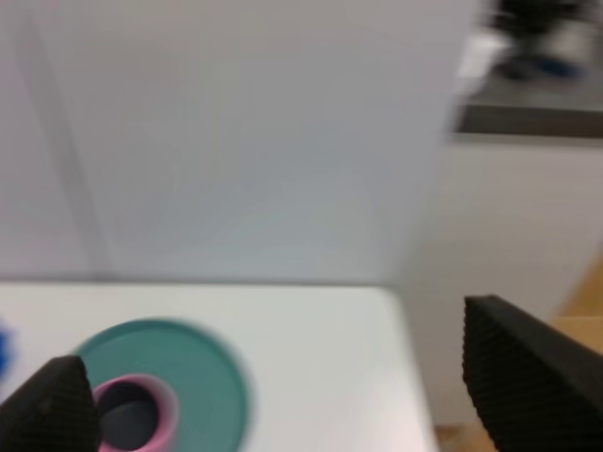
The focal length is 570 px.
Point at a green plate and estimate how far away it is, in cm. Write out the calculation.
Pixel: (174, 352)
Endpoints: (110, 329), (242, 433)
Size in the image = sqrt((242 - 110)**2 + (433 - 329)**2) = 168 px
Real size ~ 20.1 cm
Depth = focal length * real size / size in the image = 570 * 20.1 / 168 = 68.2 cm
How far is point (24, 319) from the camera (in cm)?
69.4
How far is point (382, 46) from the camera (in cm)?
48.6
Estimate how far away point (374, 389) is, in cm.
66.2
